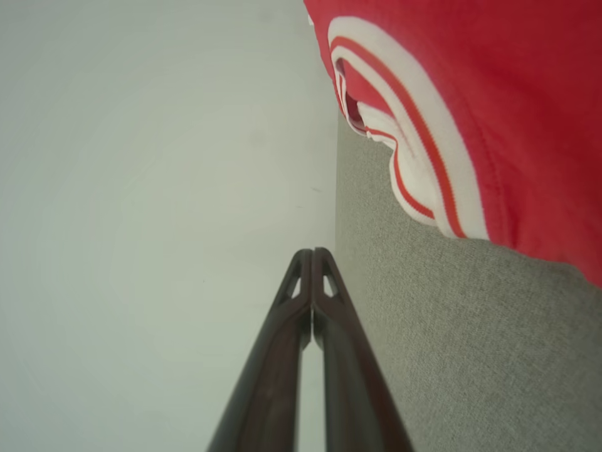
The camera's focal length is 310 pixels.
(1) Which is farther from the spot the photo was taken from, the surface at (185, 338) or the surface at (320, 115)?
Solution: The surface at (185, 338)
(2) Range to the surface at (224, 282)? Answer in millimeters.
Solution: Around 592 mm
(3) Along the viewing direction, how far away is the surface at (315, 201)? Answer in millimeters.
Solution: Around 558 mm
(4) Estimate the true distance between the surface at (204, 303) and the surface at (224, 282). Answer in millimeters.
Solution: Around 62 mm
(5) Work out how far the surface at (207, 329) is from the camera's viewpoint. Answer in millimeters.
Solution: Around 626 mm
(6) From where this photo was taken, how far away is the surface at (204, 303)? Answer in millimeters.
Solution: Around 604 mm
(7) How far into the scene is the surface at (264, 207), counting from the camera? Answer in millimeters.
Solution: Around 552 mm
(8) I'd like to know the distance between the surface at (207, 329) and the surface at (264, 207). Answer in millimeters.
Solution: Around 282 mm
